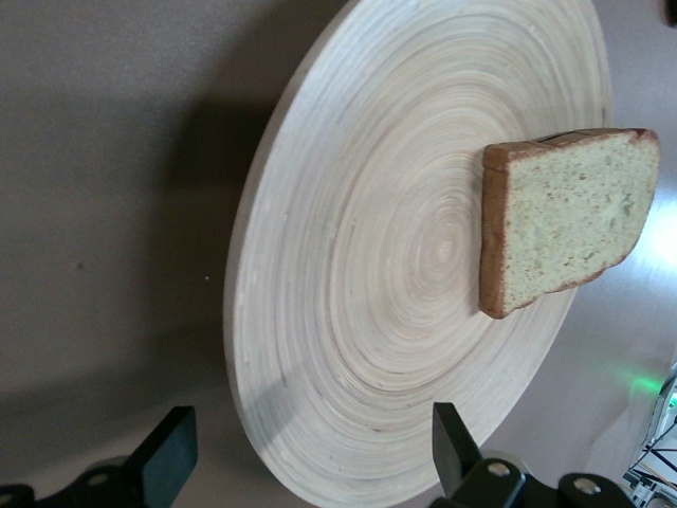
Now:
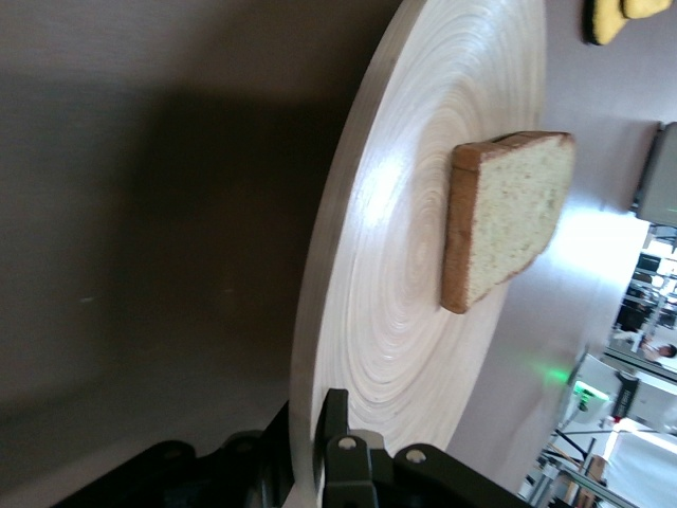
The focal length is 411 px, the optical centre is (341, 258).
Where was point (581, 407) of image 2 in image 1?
[675, 421]
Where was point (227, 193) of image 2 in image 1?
hidden
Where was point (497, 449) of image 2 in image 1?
[574, 456]
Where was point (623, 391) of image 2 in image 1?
out of view
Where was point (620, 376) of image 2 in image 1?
out of view
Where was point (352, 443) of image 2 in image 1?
on the gripper
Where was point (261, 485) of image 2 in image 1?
on the gripper
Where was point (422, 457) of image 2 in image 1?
on the gripper
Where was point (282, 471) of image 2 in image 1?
on the gripper
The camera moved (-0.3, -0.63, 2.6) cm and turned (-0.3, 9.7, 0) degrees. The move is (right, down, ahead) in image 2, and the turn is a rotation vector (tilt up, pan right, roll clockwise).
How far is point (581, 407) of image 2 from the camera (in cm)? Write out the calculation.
In image 1: (675, 421)
Lens distortion: small
With the camera's turn undone = (675, 421) rotated by (0.3, -9.7, 0) degrees = (572, 401)
Disparity in x = 572 - 581 = -9 px, too small to triangulate
Depth by eye ≈ 114.8 cm
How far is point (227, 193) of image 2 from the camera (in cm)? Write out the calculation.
In image 1: hidden, so can't triangulate
Depth by eye ≈ 16.6 cm
